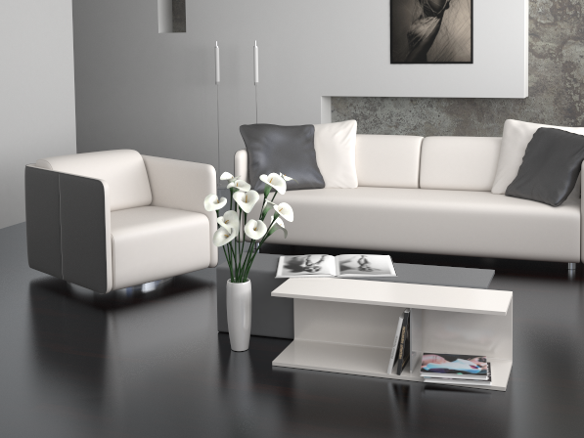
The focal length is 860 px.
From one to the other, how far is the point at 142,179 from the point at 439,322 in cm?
235

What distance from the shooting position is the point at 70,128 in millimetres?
7277

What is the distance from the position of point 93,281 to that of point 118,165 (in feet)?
2.89

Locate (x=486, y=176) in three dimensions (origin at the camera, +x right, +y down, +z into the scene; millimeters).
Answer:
(1290, -282, 5689)

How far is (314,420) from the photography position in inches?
127

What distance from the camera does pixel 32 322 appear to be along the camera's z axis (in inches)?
173

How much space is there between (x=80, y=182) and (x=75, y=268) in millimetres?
490

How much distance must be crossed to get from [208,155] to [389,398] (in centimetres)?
539

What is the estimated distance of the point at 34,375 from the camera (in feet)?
12.2

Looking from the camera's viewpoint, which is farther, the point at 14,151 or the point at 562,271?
the point at 14,151

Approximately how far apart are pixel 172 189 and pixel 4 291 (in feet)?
3.63

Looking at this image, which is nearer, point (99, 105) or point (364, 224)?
point (364, 224)

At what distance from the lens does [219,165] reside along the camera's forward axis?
824 cm

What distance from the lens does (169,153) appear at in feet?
28.4

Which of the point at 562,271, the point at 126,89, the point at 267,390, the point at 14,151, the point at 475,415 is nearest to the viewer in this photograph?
the point at 475,415

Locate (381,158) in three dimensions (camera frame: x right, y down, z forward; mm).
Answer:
(615, -415, 5934)

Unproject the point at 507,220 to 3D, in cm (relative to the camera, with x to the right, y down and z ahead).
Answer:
(128, 1, 513)

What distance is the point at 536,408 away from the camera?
3.29 metres

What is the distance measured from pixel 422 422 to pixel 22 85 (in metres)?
4.65

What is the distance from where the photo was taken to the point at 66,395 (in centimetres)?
351

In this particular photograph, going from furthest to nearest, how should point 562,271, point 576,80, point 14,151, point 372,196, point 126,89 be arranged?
point 126,89, point 576,80, point 14,151, point 372,196, point 562,271

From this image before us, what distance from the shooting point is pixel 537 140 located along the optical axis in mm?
5407

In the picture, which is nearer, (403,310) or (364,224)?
(403,310)
